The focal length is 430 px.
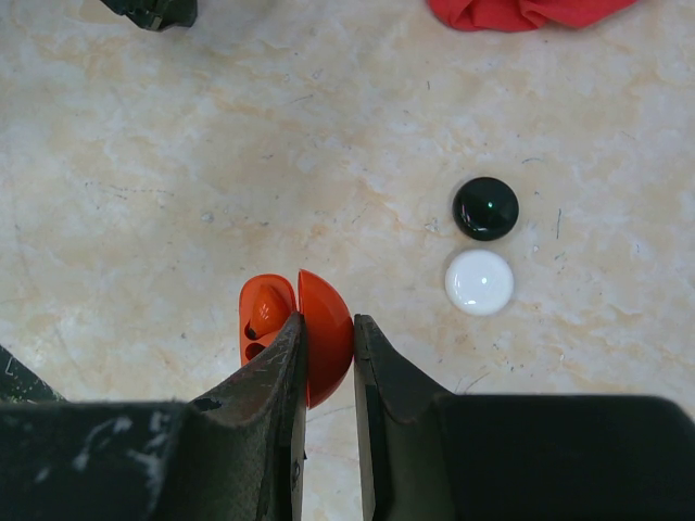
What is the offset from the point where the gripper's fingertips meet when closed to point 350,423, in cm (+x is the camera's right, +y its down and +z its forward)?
(0.6, 9.5, 15.6)

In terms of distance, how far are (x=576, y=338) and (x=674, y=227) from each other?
0.409ft

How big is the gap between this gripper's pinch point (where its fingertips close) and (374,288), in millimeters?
173

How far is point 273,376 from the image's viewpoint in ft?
0.297

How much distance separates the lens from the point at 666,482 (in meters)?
0.031

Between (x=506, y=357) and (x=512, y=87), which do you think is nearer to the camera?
(x=506, y=357)

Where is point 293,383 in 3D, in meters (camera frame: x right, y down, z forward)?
(-0.013, 0.029, 0.102)

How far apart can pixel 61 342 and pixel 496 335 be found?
32.0 cm

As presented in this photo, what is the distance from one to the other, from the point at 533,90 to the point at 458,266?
0.168m

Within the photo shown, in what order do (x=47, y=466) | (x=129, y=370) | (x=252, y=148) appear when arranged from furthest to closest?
(x=252, y=148), (x=129, y=370), (x=47, y=466)

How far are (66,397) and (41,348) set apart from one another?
0.131ft

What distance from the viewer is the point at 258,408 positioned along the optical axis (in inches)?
2.84

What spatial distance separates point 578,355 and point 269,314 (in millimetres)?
270

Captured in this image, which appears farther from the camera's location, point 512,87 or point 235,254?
point 512,87

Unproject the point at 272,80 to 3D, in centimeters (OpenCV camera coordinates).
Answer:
(-6.1, -14.8, 34.2)

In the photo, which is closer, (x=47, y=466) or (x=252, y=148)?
(x=47, y=466)

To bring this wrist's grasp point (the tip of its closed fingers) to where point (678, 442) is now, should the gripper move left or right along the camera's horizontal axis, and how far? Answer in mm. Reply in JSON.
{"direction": "right", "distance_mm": 29}

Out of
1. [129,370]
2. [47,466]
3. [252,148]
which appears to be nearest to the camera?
[47,466]

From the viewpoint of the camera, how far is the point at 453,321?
1.046 feet

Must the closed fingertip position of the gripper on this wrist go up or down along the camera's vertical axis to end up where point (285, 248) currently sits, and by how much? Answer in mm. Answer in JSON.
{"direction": "up", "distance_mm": 32}

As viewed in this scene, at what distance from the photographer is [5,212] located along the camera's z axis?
0.317m

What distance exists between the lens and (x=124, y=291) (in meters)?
0.312

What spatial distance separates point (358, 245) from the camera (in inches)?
12.78

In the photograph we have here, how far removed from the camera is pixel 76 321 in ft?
1.010

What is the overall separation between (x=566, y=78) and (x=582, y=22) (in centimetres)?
4.4

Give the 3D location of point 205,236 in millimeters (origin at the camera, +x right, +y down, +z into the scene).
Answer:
(-107, -21, 321)

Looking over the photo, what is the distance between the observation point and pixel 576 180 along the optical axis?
1.114ft
